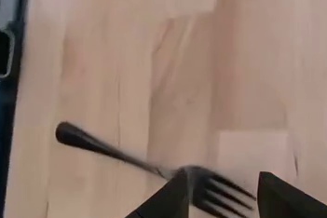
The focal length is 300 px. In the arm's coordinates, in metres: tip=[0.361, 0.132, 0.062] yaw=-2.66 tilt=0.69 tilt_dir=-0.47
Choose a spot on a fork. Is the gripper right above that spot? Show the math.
Fork: at (136, 162)
Where the gripper would land: (269, 185)
Error right in the image ≈ -0.090 m
Error up in the image ≈ 0.016 m
Image right, in the arm's axes = (cos(yaw), sin(yaw)) = (cos(-2.66), sin(-2.66)) = (-0.886, -0.463)
Image up, in the arm's axes = (-sin(yaw), cos(yaw)) = (0.463, -0.886)
Move = error right · image right + error up · image up = -0.090 · (-0.886, -0.463) + 0.016 · (0.463, -0.886) = (0.087, 0.027) m
Goal = tip + move = (0.361, 0.132) + (0.087, 0.027) = (0.448, 0.159) m
Distance to move = √(0.087² + 0.027²) = 0.091 m
Lined up (within 0.02 m)? 0.091 ≥ 0.02, so no
